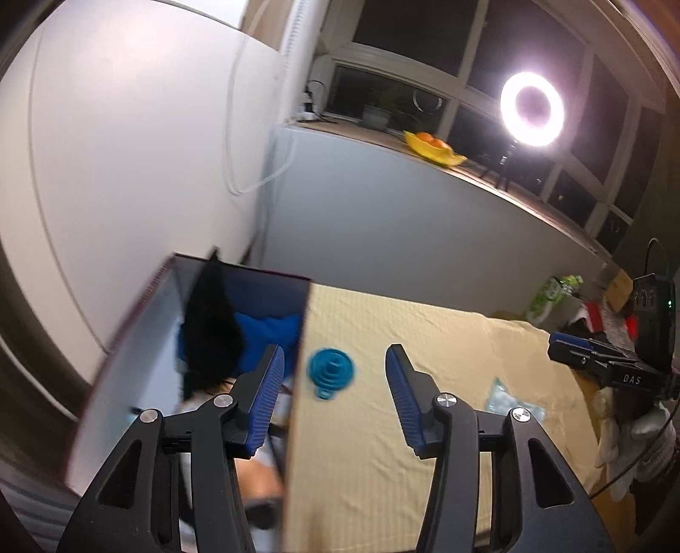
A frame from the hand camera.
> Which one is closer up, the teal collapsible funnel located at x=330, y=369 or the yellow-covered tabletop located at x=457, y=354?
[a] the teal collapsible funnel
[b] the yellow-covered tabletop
a
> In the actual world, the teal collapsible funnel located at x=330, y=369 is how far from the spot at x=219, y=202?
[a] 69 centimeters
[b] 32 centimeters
b
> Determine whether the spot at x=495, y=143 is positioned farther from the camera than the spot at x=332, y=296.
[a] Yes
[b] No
a
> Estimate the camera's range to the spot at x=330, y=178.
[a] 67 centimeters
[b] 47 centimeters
a
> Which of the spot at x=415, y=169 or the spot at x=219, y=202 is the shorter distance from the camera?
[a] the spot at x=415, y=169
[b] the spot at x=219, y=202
b
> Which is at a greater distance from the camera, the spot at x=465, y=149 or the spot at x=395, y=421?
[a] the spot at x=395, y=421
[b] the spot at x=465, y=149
b
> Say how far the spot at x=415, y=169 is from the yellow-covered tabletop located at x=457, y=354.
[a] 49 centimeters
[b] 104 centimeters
a
